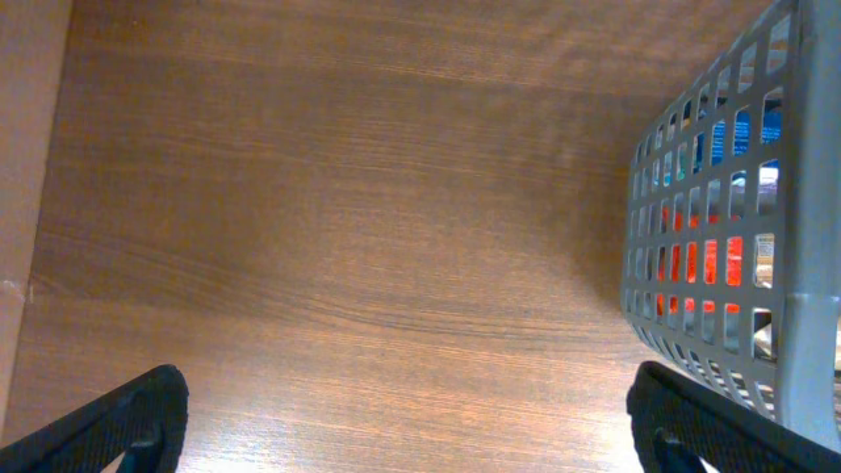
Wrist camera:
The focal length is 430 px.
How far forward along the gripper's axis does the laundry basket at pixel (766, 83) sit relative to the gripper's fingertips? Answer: 5.3 inches
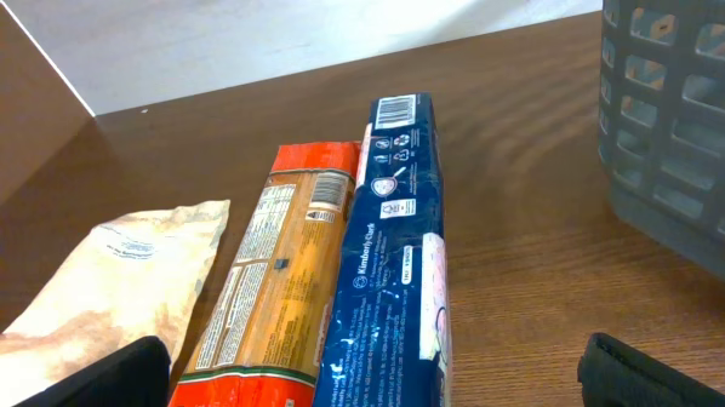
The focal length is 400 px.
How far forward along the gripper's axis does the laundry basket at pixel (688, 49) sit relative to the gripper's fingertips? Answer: 4.7 inches
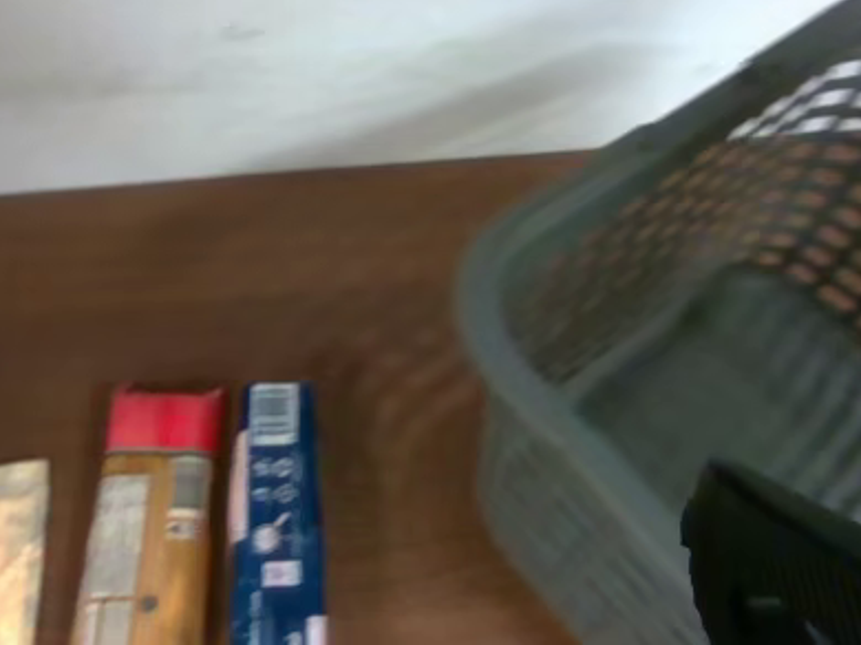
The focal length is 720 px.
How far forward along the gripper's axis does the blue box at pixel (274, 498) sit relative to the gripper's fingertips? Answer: 11.0 inches
